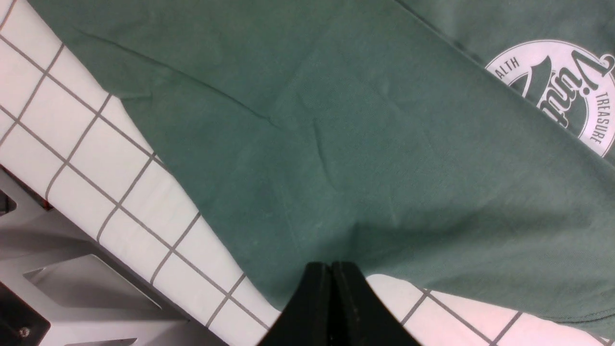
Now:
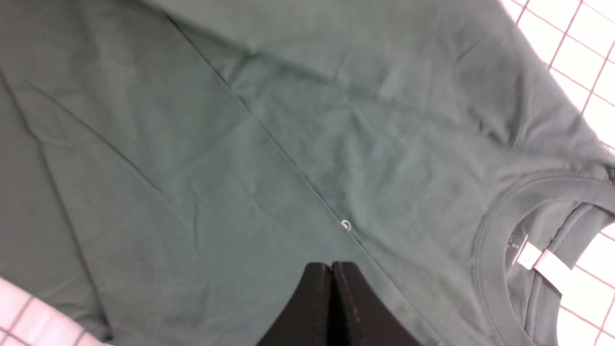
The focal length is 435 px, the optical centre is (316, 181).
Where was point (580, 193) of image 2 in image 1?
out of view
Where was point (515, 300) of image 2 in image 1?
out of view
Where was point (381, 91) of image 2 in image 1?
out of view
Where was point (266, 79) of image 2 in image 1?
out of view
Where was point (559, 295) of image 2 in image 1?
out of view
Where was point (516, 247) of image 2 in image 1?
out of view
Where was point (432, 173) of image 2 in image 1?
out of view
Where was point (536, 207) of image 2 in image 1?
out of view
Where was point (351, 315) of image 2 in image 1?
on the gripper
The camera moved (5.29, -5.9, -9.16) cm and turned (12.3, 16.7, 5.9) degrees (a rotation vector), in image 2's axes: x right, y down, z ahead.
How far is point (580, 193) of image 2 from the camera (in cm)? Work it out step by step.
In image 1: out of view, so can't triangulate
Depth by eye: about 40.8 cm
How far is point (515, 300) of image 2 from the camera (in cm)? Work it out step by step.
In image 1: out of view, so can't triangulate
Depth by eye: about 38.4 cm
